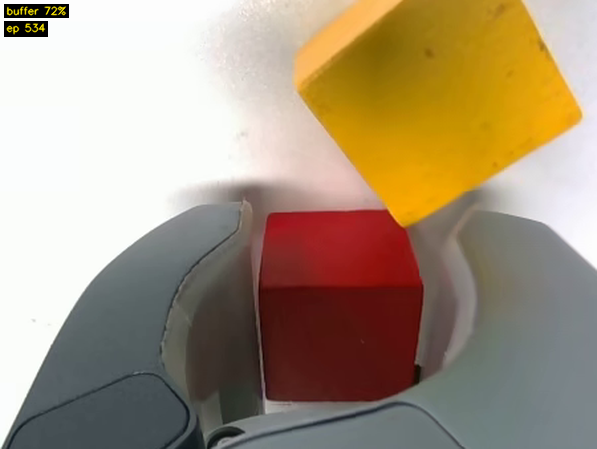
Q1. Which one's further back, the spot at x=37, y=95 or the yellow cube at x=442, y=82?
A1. the spot at x=37, y=95

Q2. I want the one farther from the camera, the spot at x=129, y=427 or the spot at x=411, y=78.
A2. the spot at x=411, y=78

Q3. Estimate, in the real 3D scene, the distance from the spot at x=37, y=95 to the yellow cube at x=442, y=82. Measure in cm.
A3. 10.9 cm

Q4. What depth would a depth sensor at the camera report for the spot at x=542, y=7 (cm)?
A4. 13.5 cm

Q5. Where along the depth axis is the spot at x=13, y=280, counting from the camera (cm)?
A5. 17.2 cm

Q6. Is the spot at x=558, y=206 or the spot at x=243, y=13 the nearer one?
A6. the spot at x=243, y=13

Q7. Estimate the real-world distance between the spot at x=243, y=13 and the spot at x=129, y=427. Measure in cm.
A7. 10.6 cm

